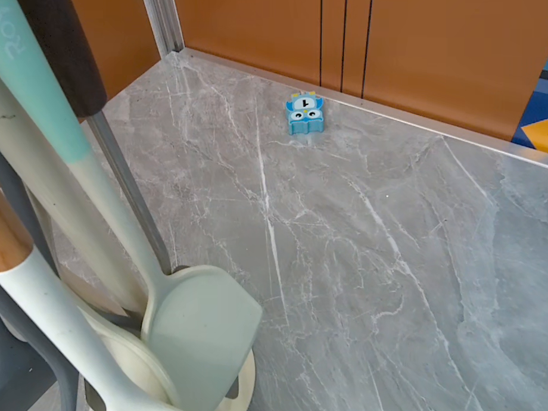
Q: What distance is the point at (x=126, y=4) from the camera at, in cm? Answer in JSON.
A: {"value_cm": 71.4}
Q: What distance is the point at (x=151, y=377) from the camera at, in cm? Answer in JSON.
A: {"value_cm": 21.9}
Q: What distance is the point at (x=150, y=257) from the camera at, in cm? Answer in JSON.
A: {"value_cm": 20.3}
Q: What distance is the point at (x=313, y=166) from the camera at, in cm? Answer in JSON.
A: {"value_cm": 55.2}
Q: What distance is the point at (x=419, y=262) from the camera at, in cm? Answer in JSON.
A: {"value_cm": 45.1}
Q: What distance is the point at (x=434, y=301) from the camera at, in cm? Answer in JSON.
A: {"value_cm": 42.3}
